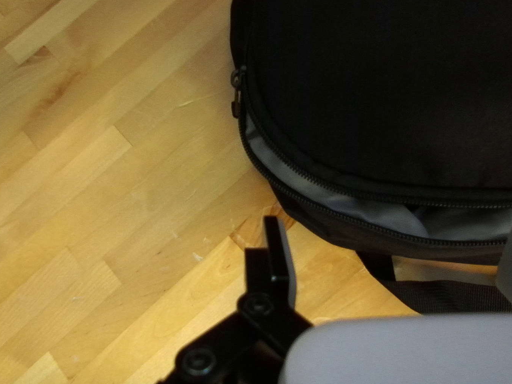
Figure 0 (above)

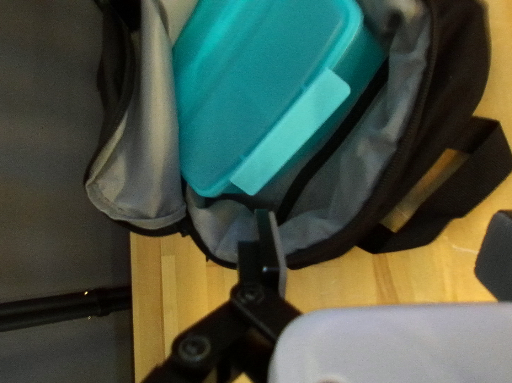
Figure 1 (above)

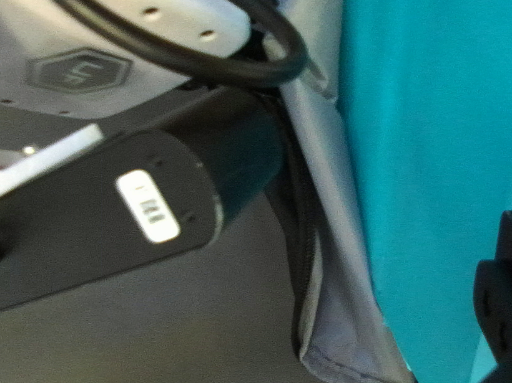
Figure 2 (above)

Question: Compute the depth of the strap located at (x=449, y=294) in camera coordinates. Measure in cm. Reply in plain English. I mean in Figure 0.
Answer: The strap located at (x=449, y=294) is at a depth of 26.4 cm.

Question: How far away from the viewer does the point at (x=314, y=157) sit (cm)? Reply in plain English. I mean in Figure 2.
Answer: In camera coordinates, the point at (x=314, y=157) has a depth of 29.6 cm.

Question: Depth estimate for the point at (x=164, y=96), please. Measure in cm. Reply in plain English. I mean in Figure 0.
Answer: The distance from the camera to the point at (x=164, y=96) is 34.0 cm.

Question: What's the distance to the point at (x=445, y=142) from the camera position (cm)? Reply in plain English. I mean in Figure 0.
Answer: Looking through the camera, the point at (x=445, y=142) is about 20.5 cm away.

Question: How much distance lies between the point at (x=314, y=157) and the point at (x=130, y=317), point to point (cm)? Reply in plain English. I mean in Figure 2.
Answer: Between the point at (x=314, y=157) and the point at (x=130, y=317), the distance is 41.1 cm.

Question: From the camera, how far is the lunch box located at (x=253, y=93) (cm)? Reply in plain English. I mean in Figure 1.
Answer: The lunch box located at (x=253, y=93) sits 27.6 cm from the camera.

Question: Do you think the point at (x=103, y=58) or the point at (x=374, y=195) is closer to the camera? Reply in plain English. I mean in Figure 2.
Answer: Of the point at (x=103, y=58) and the point at (x=374, y=195), the camera is closer to the point at (x=103, y=58).

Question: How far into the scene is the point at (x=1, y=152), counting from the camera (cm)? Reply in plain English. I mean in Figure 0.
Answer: Measured from the camera, the point at (x=1, y=152) is 33.5 cm away.

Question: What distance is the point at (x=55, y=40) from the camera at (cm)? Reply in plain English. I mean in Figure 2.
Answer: The camera depth at the point at (x=55, y=40) is 20.3 cm.

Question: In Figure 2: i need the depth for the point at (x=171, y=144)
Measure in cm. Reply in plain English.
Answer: The point at (x=171, y=144) lies at roughly 13.6 cm from the camera.

